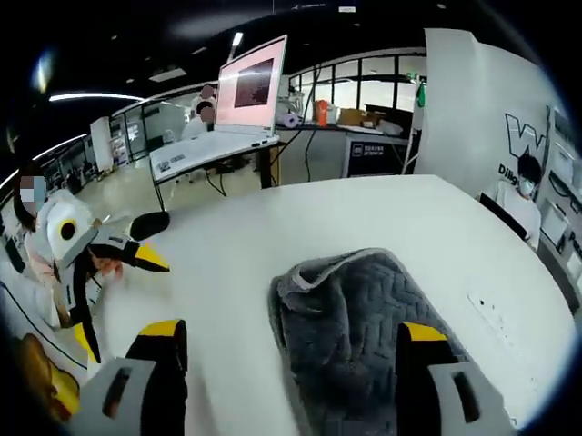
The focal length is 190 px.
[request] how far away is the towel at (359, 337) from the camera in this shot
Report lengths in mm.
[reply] About 150mm.
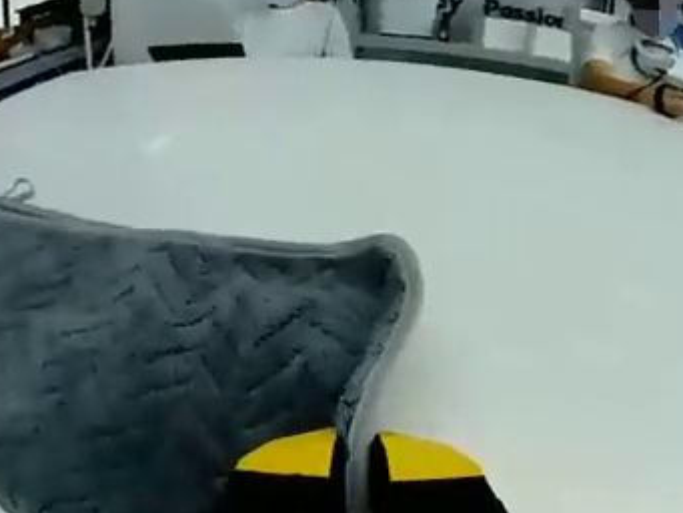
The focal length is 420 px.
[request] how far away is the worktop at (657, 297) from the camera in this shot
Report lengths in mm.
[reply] About 199mm.
